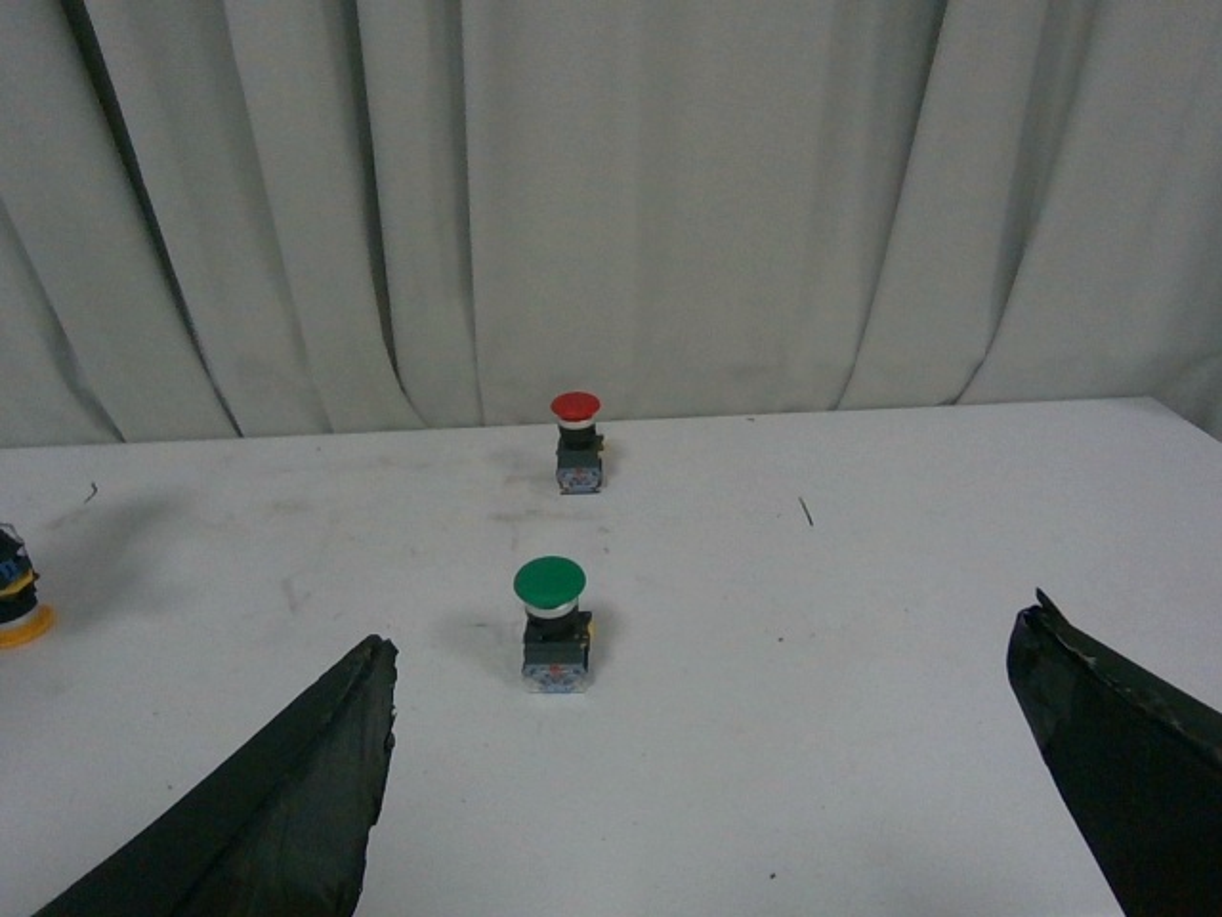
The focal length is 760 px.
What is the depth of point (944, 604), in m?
0.487
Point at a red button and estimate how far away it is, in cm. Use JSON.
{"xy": [575, 405], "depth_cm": 57.9}
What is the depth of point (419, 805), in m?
0.374
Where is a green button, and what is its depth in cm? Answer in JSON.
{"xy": [548, 581], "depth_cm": 40.3}
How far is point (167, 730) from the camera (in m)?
0.418
